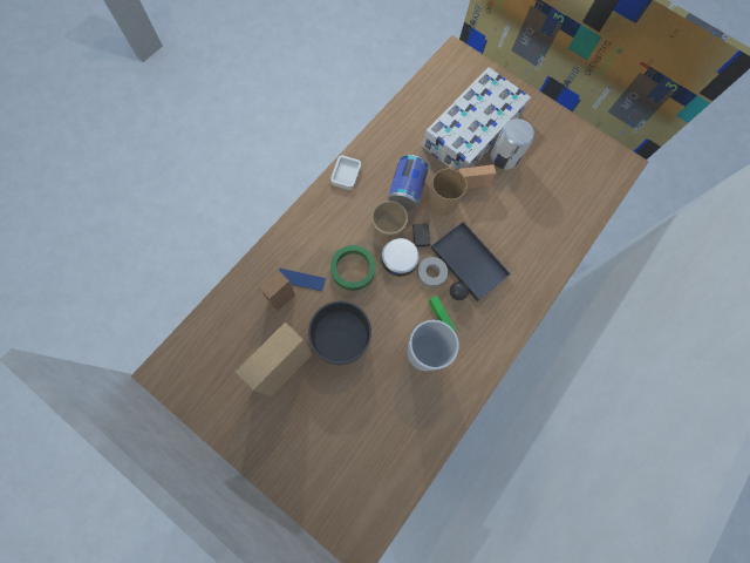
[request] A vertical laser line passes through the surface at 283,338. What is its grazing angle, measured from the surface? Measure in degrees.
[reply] 90
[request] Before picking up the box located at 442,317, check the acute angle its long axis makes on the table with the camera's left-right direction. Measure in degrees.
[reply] 63
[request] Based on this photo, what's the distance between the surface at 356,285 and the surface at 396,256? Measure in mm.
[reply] 111
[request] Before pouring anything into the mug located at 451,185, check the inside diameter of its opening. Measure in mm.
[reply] 75
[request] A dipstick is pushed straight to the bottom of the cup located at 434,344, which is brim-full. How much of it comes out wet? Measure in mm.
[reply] 115
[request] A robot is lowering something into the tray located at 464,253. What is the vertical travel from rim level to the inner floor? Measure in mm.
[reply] 16
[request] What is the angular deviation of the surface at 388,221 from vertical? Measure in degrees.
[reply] 88
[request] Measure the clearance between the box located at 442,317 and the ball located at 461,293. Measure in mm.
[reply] 30
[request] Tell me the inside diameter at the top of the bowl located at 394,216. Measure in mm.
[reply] 75
